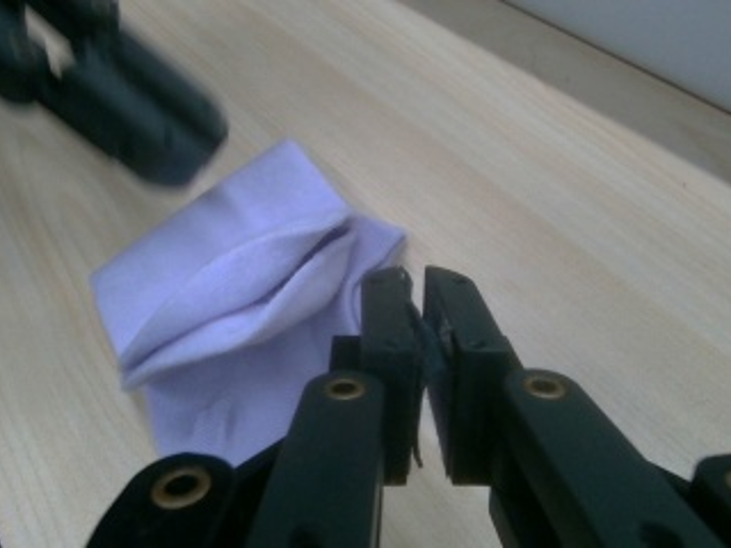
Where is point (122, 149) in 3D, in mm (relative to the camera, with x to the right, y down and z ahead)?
(-64, -33, 130)

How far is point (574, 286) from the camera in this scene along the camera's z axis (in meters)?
0.159

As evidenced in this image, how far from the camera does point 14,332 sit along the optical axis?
17.3cm

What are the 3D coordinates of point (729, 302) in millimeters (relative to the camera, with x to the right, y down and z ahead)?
(112, 9, 151)

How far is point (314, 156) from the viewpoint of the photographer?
0.648 feet

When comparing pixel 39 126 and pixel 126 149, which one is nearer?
pixel 126 149

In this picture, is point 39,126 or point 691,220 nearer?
point 691,220

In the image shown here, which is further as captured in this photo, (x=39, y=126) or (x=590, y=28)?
(x=39, y=126)

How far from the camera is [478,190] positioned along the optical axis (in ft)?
0.594

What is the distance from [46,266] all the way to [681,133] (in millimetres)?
242

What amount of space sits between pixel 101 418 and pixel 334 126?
136 mm

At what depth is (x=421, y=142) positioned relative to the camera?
0.195 meters

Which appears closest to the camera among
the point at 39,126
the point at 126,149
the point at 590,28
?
the point at 126,149

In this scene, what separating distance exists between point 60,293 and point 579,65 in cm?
22.2

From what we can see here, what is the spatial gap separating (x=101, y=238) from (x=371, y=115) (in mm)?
116

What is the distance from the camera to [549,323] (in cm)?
15.4

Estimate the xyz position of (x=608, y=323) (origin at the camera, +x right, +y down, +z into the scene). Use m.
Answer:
(0.075, 0.015, 0.152)

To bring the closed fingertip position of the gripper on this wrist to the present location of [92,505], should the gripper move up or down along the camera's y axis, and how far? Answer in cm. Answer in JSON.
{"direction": "down", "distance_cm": 6.0}

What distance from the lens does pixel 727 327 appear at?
147mm

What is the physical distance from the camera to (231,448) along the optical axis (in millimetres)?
143

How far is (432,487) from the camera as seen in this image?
135 millimetres

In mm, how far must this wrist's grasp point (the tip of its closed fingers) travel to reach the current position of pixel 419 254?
61

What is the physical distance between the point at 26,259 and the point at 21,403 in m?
0.058

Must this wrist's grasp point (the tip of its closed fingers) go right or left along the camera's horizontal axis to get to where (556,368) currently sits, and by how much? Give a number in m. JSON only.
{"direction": "right", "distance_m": 0.047}

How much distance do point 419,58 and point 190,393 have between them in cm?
16.7

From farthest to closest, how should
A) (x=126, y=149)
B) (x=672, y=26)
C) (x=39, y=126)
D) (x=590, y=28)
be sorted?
(x=39, y=126) → (x=590, y=28) → (x=672, y=26) → (x=126, y=149)

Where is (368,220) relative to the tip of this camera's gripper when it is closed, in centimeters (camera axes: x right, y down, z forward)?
(-0.8, -2.5, 6.4)
